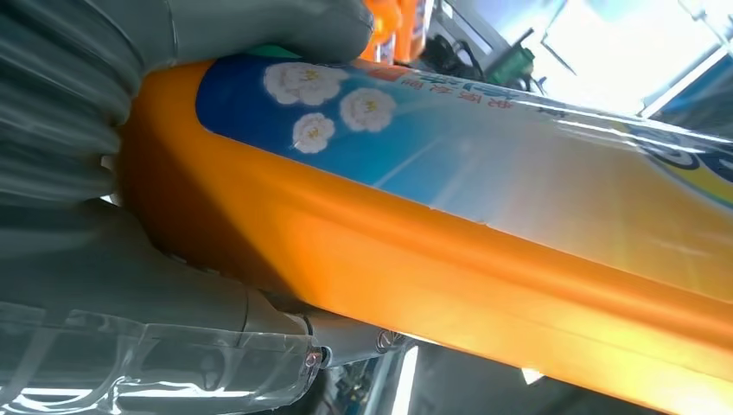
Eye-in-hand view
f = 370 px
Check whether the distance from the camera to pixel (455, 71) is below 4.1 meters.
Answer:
yes
